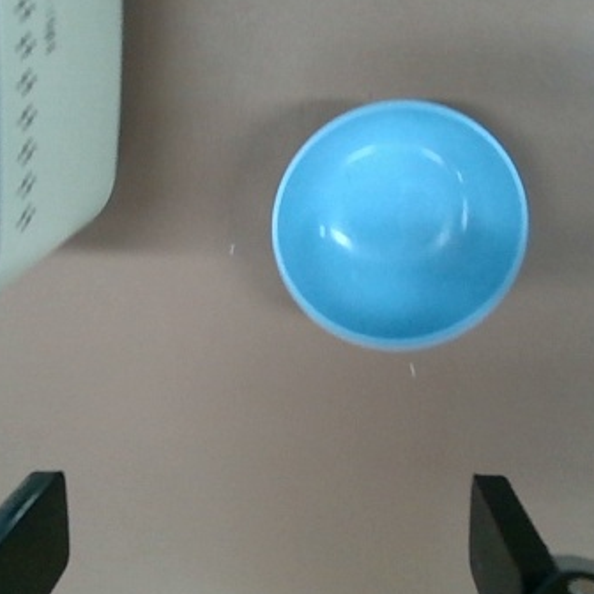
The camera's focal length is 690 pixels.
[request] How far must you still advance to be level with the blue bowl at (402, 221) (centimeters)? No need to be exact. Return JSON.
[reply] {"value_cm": 24}
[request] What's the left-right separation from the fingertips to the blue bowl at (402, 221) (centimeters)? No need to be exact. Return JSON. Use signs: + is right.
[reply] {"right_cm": 6}
